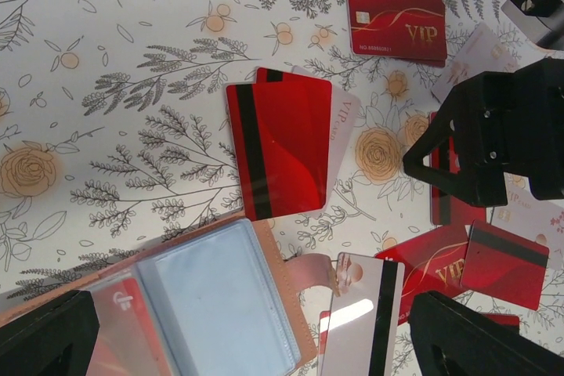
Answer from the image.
Q: How far forward is the pale VIP card at (482, 55), measured from the fingertips along where the gripper points (centimetres)?
A: About 22.5 cm.
Q: Under 40 cm from my fingertips to the tucked red card at (397, 27)? Answer yes or no.
A: Yes
Q: Report the horizontal and vertical correction that brings the gripper in line with the pale VIP card at (482, 55). I need it in centimetres.
A: Go 18.7 cm to the right and 5.3 cm up.
